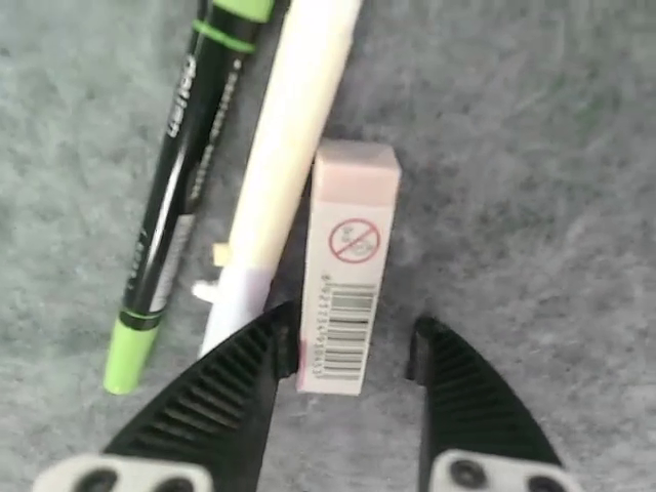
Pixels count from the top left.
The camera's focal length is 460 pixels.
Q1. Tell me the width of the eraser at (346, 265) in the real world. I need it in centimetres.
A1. 1.6 centimetres

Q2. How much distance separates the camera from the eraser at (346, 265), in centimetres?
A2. 9.2 centimetres

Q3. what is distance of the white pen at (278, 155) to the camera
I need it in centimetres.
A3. 9.1 centimetres

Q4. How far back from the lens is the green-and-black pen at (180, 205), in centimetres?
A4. 9.8 centimetres

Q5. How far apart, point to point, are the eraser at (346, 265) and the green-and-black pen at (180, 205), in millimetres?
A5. 37 millimetres

